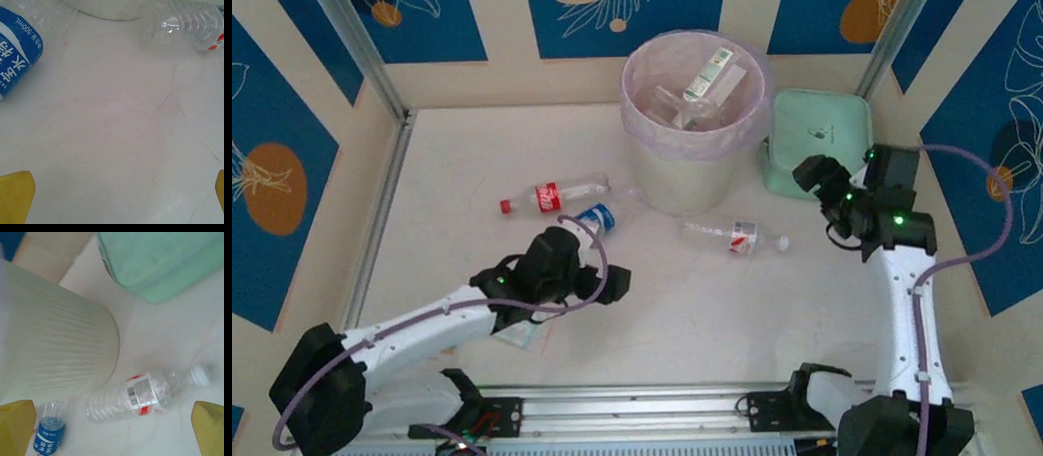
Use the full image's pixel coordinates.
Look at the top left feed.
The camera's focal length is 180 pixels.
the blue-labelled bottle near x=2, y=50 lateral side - Left.
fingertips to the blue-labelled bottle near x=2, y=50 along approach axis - 0.08 metres.
